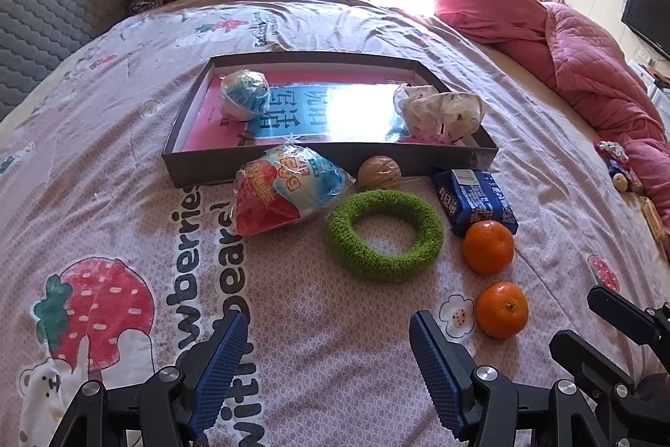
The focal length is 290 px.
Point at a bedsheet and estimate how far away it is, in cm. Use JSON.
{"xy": [91, 269], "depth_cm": 15.8}
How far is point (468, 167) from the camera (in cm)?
25.1
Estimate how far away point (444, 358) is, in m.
0.083
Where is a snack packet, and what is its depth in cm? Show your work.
Position in the image: (292, 181)
Endpoints: (232, 214), (327, 160)
Span in the image = √((327 - 232)² + (214 - 160)²) = 109 px
True span ≈ 6.9 cm
Distance = focal length · true span / span in the image = 290 · 6.9 / 109 = 18.4 cm
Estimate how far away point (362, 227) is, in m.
0.201
